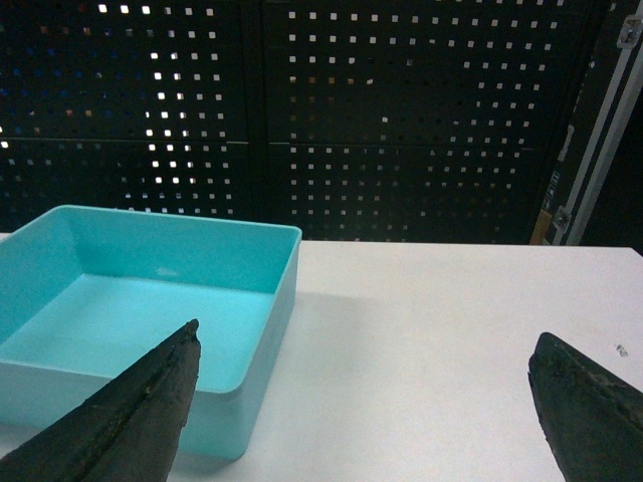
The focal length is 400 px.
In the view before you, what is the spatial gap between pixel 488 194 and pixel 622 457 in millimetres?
877

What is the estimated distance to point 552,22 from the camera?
718mm

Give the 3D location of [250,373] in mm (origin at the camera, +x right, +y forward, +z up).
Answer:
(-58, 296, -92)

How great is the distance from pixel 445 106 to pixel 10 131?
865 mm

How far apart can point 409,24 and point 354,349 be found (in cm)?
58.6

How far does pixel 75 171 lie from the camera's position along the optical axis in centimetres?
84.6

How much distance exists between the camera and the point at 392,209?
894 millimetres

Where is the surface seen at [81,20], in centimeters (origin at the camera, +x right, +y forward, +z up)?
(-43.2, 69.9, 40.1)

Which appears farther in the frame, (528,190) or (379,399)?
(528,190)

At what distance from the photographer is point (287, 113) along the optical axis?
78.4 cm

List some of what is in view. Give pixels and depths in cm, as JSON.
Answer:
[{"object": "metal frame post", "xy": [593, 132], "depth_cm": 79.6}, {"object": "box", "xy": [142, 301], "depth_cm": 49.6}]

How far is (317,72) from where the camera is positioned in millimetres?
744

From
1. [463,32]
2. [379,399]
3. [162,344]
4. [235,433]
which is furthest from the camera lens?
[463,32]

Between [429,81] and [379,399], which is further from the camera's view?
[429,81]

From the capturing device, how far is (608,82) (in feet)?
2.471

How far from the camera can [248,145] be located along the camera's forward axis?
818 mm

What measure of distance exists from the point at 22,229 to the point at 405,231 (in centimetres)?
70.2

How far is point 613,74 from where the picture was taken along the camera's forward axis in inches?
29.19
